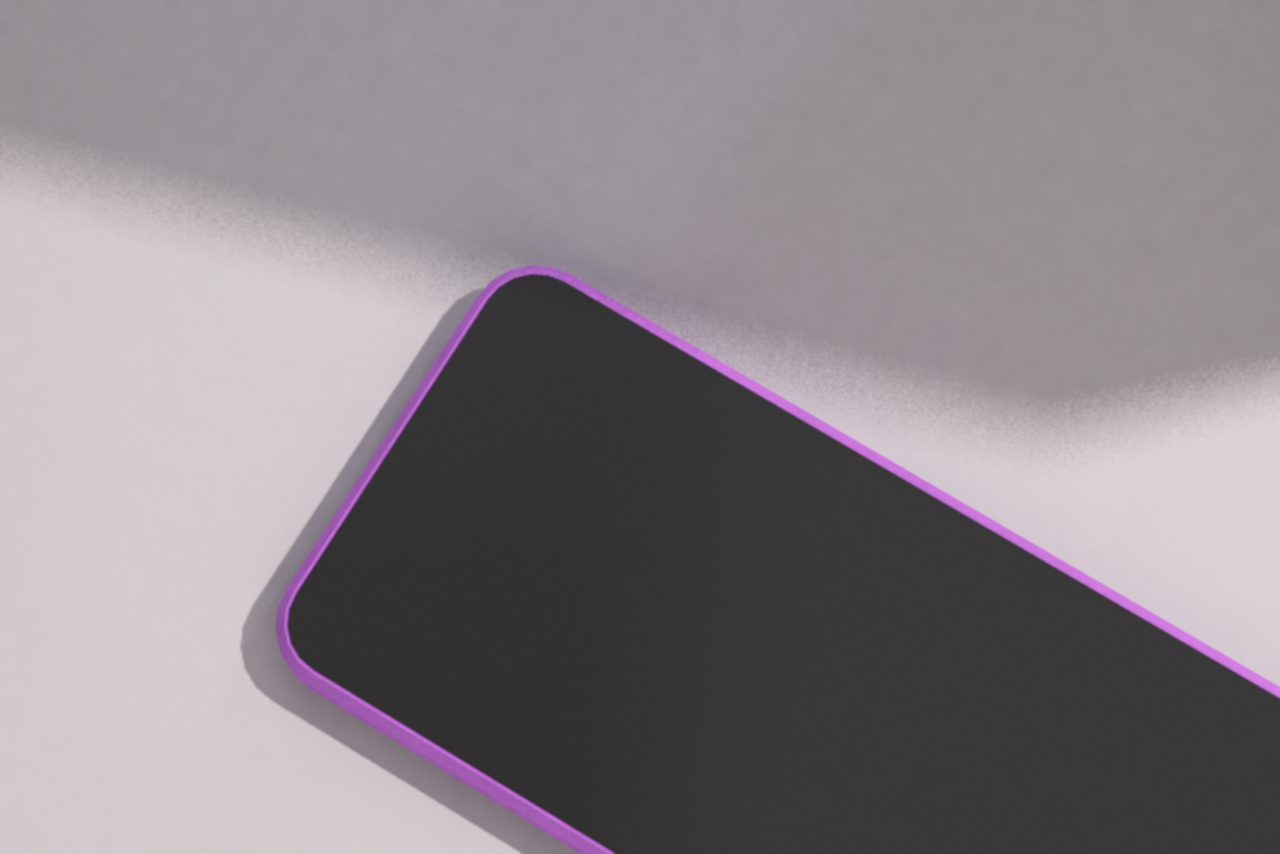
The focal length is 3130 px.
What's the range from the camera to the spot at (979, 664)? I need it in centimeters. Digits only.

47.5

What's the depth to the spot at (711, 726)? I need it in centimeters. Digits only.

47.1

From the spot at (711, 726), how far is the spot at (491, 426)? I need it in centimeters. Digits only.

5.8

From this vantage point, how far off is the spot at (491, 426)? I need it in centimeters. Digits only.

48.3

